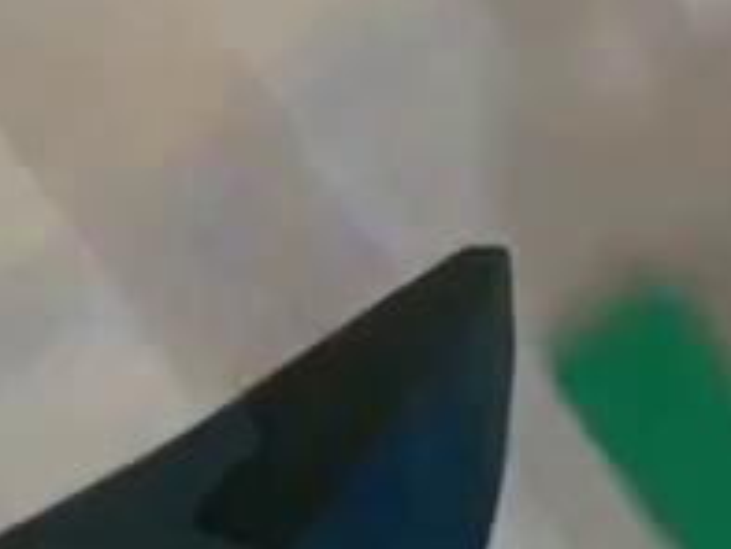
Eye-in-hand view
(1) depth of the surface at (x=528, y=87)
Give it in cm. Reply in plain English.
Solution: From the viewpoint of this photo, the surface at (x=528, y=87) is 21.4 centimetres away.
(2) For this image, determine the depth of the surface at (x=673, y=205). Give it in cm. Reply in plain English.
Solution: The distance between the lens and the surface at (x=673, y=205) is 20.8 centimetres.
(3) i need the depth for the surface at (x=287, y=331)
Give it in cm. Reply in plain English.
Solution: The camera is separated from the surface at (x=287, y=331) by 23.2 centimetres.
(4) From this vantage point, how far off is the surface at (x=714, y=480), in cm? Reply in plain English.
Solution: In this image, the depth of the surface at (x=714, y=480) is roughly 21.2 centimetres.
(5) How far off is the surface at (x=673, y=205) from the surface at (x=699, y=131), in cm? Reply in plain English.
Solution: The vector from the surface at (x=699, y=131) to the surface at (x=673, y=205) has a length of 1.4 centimetres.
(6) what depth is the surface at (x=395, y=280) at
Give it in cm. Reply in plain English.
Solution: From the viewpoint of this photo, the surface at (x=395, y=280) is 22.5 centimetres away.
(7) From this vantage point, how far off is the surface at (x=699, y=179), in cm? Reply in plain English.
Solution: In camera coordinates, the surface at (x=699, y=179) has a depth of 20.6 centimetres.
